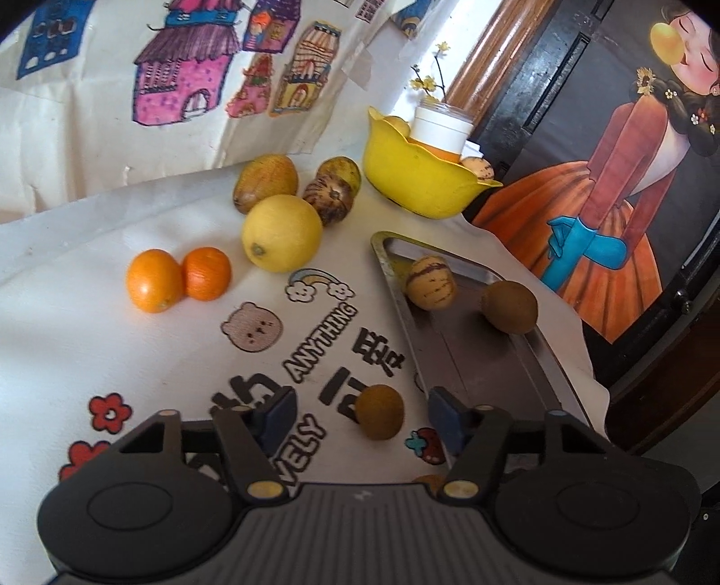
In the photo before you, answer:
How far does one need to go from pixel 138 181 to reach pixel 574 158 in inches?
33.05

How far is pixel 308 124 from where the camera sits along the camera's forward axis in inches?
12.84

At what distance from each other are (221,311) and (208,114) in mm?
145

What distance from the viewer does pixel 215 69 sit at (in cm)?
16.7

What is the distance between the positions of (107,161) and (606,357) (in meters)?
1.194

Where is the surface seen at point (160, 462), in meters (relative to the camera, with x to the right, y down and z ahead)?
(-0.047, 0.035, 0.062)

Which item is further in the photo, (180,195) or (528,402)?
(528,402)

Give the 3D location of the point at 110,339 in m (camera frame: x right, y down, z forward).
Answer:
(-0.130, 0.013, 0.136)

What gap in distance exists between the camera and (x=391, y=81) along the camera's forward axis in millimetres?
423

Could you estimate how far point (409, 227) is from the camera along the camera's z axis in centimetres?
41.6

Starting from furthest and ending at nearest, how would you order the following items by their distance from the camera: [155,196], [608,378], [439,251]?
[608,378], [439,251], [155,196]

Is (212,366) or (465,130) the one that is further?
(465,130)

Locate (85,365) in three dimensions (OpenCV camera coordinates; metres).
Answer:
(-0.135, 0.025, 0.119)

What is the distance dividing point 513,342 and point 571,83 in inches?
26.53

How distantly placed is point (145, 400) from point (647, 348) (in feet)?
3.983

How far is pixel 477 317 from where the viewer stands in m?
0.328

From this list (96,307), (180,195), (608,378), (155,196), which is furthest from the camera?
(608,378)

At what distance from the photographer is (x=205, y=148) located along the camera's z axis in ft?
0.695

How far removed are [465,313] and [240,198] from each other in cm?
23.6

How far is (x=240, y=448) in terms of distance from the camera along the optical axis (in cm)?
7.6

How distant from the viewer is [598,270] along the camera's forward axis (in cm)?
73.4

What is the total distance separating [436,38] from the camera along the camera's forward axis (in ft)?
1.339

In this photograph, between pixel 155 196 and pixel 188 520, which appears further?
pixel 155 196
